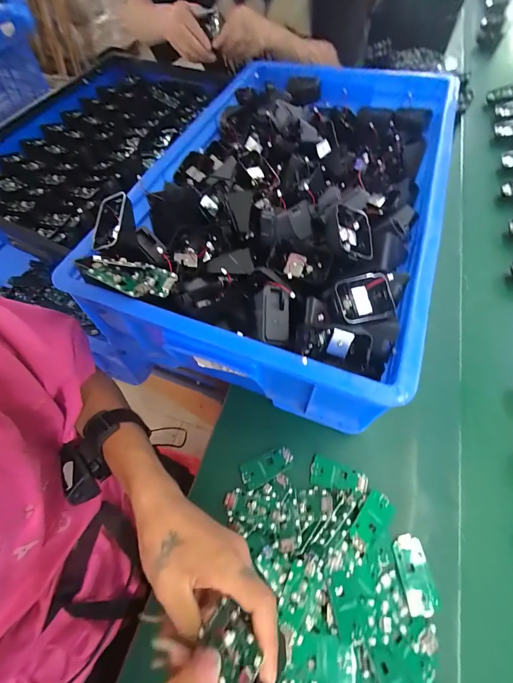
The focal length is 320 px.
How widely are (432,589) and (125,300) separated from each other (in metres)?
0.43

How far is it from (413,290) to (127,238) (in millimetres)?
330

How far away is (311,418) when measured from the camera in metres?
0.40

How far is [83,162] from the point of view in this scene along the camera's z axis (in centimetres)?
70.6

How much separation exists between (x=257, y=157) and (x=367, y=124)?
25.0 cm

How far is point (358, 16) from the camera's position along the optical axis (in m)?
0.76

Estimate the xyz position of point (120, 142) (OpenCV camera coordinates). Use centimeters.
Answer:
(-31.2, -45.7, 74.2)

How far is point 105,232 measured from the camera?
38.6cm

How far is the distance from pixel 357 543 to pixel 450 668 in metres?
0.12

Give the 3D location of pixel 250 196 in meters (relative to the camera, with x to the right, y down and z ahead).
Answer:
(-0.009, -0.211, 0.471)

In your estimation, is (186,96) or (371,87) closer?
(371,87)

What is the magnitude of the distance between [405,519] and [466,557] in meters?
0.77

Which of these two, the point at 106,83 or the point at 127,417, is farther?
the point at 106,83

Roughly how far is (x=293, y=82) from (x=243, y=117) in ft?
0.59

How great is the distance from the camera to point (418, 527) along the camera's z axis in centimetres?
35.1

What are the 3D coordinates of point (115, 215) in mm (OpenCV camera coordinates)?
(-170, -152, 390)

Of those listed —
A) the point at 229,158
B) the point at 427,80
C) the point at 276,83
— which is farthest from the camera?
the point at 276,83

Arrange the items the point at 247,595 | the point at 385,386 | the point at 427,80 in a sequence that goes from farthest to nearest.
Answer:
the point at 427,80
the point at 385,386
the point at 247,595

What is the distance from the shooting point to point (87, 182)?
689mm

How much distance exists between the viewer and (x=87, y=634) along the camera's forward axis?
386 mm

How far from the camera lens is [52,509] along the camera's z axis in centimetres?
38.3

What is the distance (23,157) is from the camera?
69.5 cm

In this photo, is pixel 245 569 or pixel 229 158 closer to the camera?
pixel 245 569
